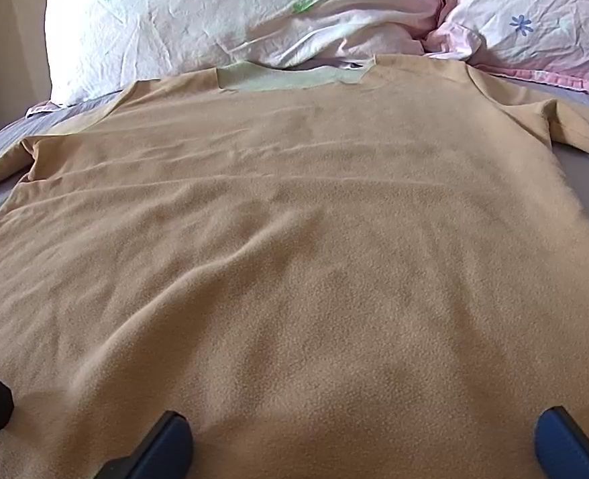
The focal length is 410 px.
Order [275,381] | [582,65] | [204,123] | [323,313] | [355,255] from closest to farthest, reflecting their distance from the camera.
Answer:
[275,381], [323,313], [355,255], [204,123], [582,65]

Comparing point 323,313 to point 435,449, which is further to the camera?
point 323,313

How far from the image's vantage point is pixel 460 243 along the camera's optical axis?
0.582 ft

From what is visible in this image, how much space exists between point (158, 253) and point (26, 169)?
0.212 metres

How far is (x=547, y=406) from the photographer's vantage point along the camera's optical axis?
0.360 ft

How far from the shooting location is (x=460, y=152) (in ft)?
0.805

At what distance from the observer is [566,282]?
0.151 meters

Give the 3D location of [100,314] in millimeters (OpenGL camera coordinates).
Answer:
(-86, -29, -163)

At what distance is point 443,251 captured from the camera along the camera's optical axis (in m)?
0.174

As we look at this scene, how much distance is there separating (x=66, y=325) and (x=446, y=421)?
160mm

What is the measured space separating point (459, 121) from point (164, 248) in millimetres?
225

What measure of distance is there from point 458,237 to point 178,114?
25.9cm

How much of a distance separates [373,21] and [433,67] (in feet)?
0.268

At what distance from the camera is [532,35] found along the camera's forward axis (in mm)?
361

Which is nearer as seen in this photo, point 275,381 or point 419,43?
point 275,381

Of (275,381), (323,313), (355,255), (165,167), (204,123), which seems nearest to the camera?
(275,381)

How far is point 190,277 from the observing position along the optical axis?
0.566ft

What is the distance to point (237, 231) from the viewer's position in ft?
0.645

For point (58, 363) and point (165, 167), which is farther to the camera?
point (165, 167)

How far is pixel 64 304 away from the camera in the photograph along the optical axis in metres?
0.171

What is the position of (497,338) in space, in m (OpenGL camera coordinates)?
(0.074, -0.035, -0.134)

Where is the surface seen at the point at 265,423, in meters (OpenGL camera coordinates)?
(-0.010, -0.057, -0.120)

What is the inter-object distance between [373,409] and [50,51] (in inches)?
23.94
